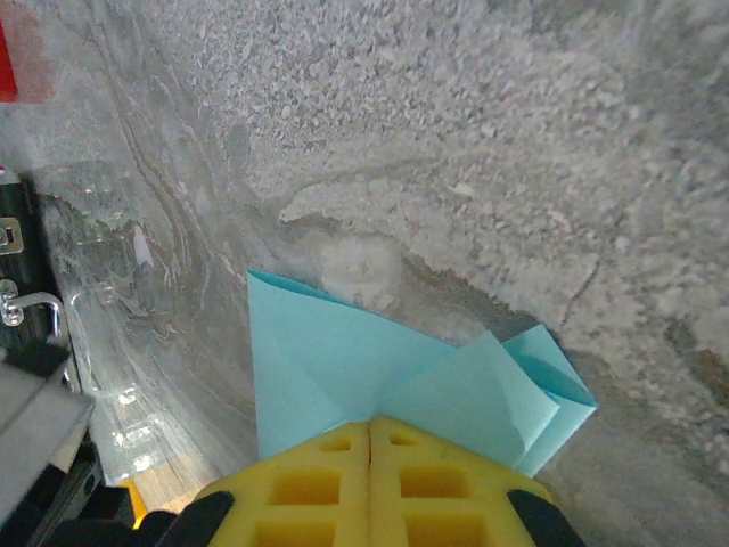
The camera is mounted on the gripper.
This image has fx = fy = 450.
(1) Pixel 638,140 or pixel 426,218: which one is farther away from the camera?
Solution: pixel 426,218
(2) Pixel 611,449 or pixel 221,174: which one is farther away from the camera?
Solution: pixel 221,174
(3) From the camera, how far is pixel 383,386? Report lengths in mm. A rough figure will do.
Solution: 93 mm
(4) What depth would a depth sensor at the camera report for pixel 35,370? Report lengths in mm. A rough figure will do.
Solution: 90 mm
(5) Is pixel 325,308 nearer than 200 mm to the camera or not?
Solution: yes
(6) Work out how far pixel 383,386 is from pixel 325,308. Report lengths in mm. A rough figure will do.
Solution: 22 mm
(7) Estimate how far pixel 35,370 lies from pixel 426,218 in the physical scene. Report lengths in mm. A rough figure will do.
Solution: 84 mm
